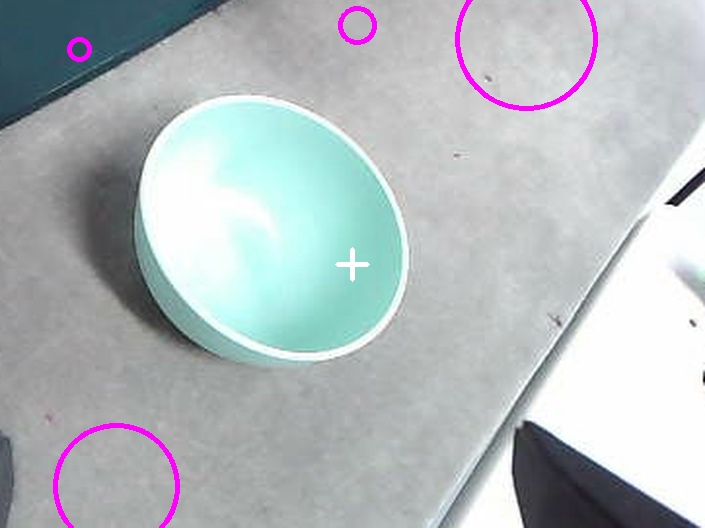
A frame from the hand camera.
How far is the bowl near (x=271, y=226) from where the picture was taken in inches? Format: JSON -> {"estimate_in": 16.8}
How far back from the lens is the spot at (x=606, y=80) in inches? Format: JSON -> {"estimate_in": 24.4}
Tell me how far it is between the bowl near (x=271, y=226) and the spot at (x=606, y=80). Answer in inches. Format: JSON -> {"estimate_in": 12.0}
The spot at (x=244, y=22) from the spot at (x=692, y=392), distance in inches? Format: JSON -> {"estimate_in": 12.7}
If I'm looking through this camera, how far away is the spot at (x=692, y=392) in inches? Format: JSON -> {"estimate_in": 20.5}
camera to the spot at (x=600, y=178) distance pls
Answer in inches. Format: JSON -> {"estimate_in": 22.4}
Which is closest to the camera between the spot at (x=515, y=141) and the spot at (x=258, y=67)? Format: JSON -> {"estimate": "spot at (x=258, y=67)"}
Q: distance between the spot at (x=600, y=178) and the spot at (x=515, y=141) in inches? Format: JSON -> {"estimate_in": 2.6}
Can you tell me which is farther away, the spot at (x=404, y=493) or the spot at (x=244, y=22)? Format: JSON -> {"estimate": "spot at (x=244, y=22)"}
